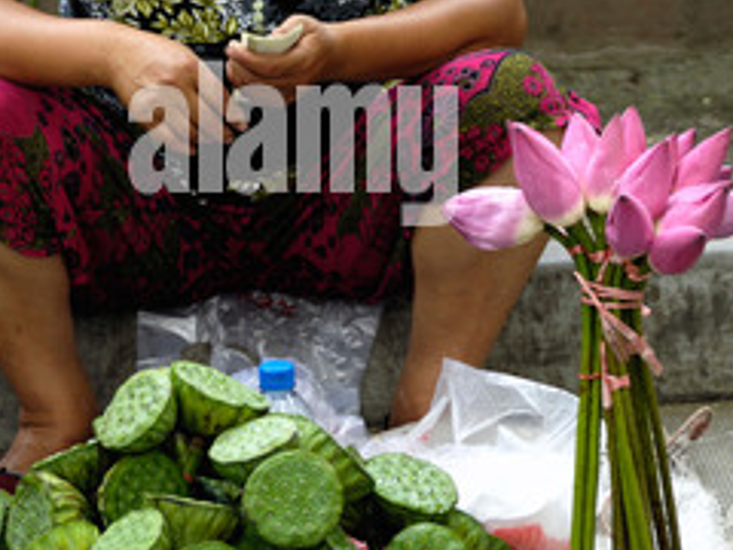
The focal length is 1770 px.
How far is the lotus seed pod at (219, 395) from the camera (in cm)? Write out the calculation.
Edges: (170, 367), (265, 413)
Actual size ~ 13.3 cm
Size in the image = sqrt((265 - 170)**2 + (413 - 367)**2) = 106 px
Depth = focal length * actual size / size in the image = 1770 * 13.3 / 106 = 222.1 cm
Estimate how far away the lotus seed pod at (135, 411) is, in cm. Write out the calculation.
Edges: (136, 372), (136, 454)
Actual size ~ 10.0 cm
Size in the image = 454 - 372 = 82 px
Depth = focal length * actual size / size in the image = 1770 * 10.0 / 82 = 215.9 cm
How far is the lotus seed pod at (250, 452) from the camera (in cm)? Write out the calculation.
Edges: (215, 474), (292, 414)
Actual size ~ 11.9 cm
Size in the image = sqrt((292 - 215)**2 + (474 - 414)**2) = 98 px
Depth = focal length * actual size / size in the image = 1770 * 11.9 / 98 = 214.9 cm
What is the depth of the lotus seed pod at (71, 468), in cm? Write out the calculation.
Edges: (31, 469), (106, 468)
Actual size ~ 9.4 cm
Size in the image = sqrt((106 - 31)**2 + (469 - 468)**2) = 75 px
Depth = focal length * actual size / size in the image = 1770 * 9.4 / 75 = 221.8 cm
